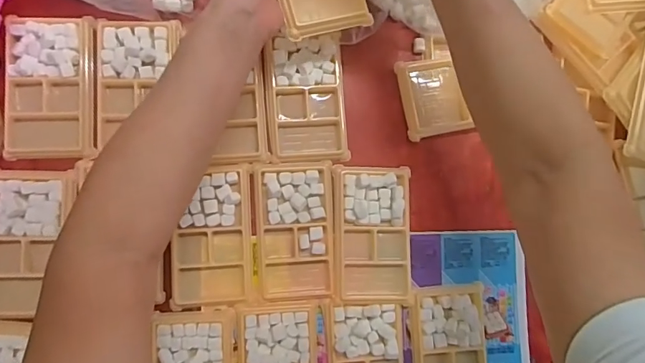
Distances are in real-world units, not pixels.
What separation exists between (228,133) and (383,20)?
0.647 ft

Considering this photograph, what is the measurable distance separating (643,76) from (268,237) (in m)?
0.417

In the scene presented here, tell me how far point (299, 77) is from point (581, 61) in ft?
0.984

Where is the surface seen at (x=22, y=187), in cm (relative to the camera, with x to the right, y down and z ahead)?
(-28.1, 0.6, 42.9)

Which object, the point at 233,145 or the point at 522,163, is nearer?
the point at 522,163

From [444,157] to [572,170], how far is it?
0.192 meters

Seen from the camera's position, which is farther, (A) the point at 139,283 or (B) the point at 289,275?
(B) the point at 289,275

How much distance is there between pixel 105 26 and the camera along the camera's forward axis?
0.448 metres

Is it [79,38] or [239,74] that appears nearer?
[239,74]

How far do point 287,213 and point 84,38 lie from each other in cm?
26.0

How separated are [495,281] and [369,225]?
0.152m

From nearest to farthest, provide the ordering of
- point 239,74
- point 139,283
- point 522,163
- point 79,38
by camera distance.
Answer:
point 139,283 < point 522,163 < point 239,74 < point 79,38

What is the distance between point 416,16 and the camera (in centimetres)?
48.2

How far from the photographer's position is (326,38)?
0.474 m

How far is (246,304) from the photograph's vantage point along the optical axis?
0.447m

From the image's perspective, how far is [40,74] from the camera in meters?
0.438

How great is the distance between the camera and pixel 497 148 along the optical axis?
35.6 centimetres

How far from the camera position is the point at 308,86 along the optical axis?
18.32 inches

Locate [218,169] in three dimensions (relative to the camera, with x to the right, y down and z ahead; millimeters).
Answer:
(-103, -12, 453)

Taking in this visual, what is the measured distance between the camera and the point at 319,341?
0.460 m

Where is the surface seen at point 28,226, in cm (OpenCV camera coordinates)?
(-27.7, 4.2, 43.1)

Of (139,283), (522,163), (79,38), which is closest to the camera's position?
(139,283)

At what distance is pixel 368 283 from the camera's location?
45.5 cm
